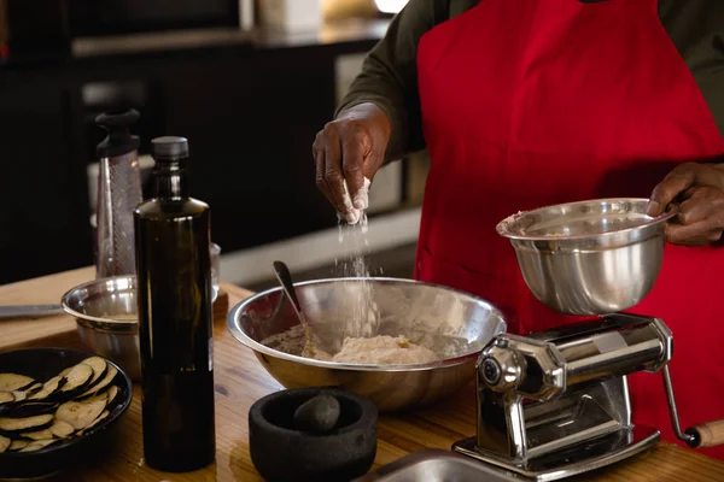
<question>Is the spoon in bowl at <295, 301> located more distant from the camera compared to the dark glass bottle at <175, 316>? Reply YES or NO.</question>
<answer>YES</answer>
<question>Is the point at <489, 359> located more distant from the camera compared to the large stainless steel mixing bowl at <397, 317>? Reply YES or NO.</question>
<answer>NO</answer>
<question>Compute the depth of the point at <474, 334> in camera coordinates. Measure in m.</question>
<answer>1.643 metres</answer>
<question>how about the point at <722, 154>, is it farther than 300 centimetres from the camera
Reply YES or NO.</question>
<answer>NO</answer>
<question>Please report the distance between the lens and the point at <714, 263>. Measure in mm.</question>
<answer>1737 millimetres</answer>
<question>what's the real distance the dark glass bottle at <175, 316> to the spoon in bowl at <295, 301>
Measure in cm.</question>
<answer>30.8 centimetres</answer>
